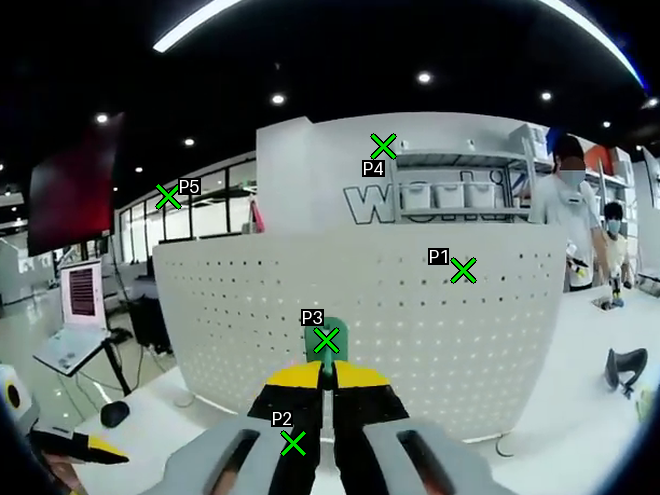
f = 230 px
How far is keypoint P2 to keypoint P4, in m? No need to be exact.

2.85

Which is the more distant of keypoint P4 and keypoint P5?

keypoint P5

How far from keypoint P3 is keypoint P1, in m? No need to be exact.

0.19

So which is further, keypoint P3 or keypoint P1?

keypoint P1

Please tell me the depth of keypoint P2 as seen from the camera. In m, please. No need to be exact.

0.04

